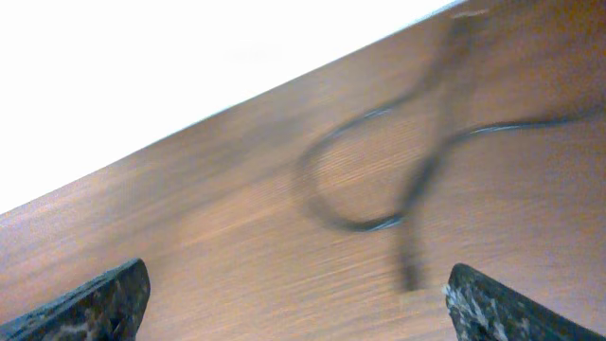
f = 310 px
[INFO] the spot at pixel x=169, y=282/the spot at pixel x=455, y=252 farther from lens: The spot at pixel x=169, y=282.
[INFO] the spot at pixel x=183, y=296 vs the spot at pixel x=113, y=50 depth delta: 2 in.
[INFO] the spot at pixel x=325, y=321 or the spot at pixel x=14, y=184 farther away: The spot at pixel x=14, y=184.
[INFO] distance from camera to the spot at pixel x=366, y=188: 12 in.
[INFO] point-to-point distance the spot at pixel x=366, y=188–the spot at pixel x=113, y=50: 10 in.
